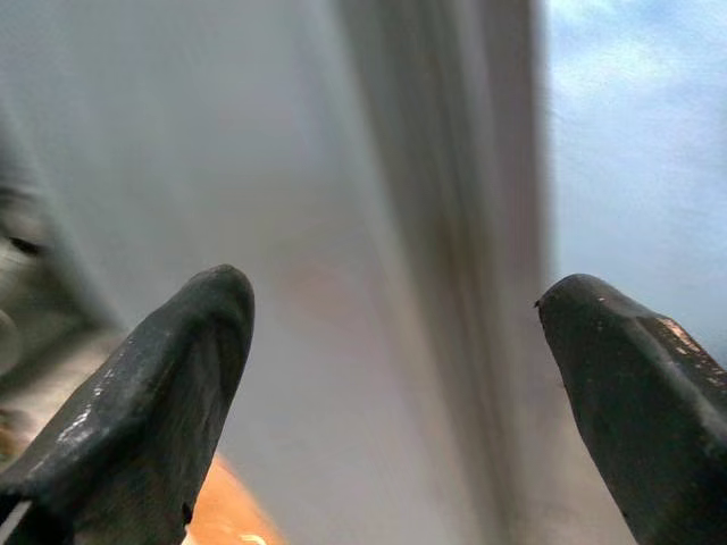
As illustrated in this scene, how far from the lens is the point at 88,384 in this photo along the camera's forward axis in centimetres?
6.0

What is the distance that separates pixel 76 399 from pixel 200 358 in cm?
1.7

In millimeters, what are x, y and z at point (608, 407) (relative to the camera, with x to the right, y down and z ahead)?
(41, 23, 76)

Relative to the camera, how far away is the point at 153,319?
2.85 inches

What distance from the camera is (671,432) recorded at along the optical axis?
2.44 inches

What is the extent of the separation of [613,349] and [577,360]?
1.3 cm

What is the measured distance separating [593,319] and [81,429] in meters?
0.08

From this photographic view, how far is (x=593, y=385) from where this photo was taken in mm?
80

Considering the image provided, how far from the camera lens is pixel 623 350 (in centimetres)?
7.2

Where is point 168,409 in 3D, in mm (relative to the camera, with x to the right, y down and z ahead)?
(-26, 19, 62)

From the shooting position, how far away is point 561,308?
9.5 centimetres

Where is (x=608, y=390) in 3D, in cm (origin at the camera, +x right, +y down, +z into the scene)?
(4.1, 2.0, 7.6)

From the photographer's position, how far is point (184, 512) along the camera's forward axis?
79mm

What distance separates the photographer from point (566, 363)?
0.09m

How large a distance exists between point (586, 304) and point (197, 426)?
2.84 inches

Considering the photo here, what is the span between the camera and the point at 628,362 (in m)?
0.07
